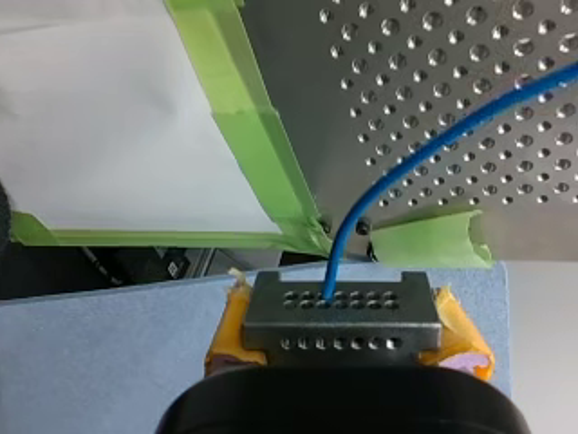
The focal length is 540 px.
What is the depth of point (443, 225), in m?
0.367
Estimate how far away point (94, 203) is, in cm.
46.4
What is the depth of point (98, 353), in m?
0.535
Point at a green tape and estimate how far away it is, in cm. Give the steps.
Pixel: (436, 241)
Edge pixels: (378, 256), (477, 238)
Size in pixels = sqrt((477 - 378)^2 + (256 - 238)^2) = 101 px
Actual size: about 7.5 cm
Depth = focal length * actual size / size in pixels = 540 * 7.5 / 101 = 40.1 cm
